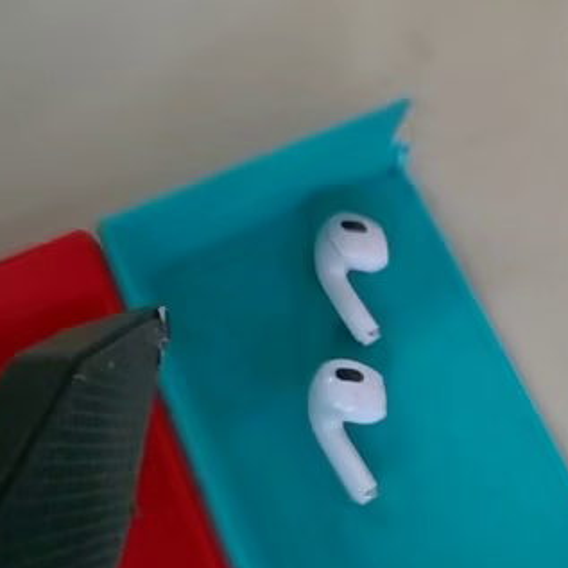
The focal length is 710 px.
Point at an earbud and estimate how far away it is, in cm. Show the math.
Location: (348, 395)
Edges: (347, 361), (347, 491)
Span in the image = 491 - 361 = 130 px
Physical span ~ 3.2 cm
Distance from the camera = focal length * physical span / span in the image = 710 * 3.2 / 130 = 17.5 cm
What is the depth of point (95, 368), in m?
0.079
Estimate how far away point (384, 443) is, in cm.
18.4
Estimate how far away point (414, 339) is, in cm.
19.5
